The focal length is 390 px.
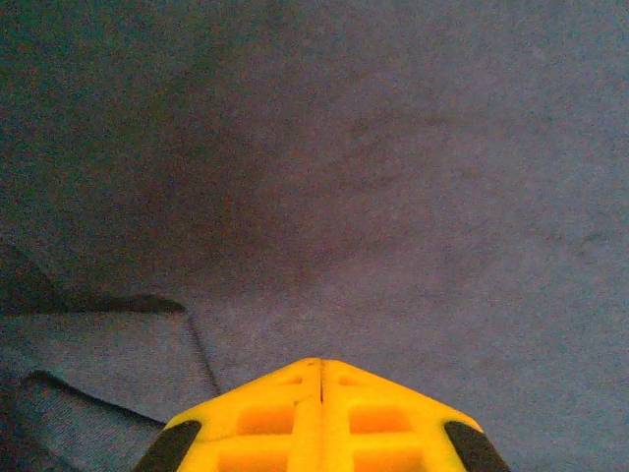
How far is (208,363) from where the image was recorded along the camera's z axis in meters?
0.137

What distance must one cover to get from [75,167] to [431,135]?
130 mm

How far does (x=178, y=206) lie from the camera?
0.135 meters

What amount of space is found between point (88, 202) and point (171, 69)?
0.175 feet

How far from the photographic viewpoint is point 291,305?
0.470 ft

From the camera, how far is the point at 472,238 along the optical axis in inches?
6.21

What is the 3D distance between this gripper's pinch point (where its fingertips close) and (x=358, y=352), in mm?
58

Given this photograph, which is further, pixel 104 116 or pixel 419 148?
pixel 419 148

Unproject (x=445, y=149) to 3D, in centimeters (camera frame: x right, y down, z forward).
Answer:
(5.3, -3.5, 15.4)

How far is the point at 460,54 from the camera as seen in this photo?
0.506 feet

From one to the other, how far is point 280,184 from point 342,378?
80mm

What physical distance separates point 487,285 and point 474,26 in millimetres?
105

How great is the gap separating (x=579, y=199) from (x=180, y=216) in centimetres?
16.5

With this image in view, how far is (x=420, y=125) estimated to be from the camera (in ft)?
0.499

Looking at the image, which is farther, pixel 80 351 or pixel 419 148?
pixel 419 148

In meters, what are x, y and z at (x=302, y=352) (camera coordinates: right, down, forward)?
(-0.004, 0.042, 0.144)

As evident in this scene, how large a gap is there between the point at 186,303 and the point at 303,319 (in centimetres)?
4.2

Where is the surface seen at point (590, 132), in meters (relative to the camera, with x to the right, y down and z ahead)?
(0.120, -0.046, 0.167)

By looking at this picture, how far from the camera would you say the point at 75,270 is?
0.130 meters

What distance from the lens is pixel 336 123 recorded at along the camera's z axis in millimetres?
146

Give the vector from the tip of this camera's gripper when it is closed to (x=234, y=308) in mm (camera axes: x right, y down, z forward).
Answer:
(-29, -9, 46)

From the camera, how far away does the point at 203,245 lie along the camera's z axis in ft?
0.451

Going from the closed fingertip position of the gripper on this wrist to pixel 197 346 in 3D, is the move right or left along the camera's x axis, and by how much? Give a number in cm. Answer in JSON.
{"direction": "left", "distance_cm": 4.2}

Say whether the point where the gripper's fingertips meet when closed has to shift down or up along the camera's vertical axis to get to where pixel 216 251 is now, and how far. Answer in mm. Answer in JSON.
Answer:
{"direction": "up", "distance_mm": 30}

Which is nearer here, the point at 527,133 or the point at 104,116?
the point at 104,116
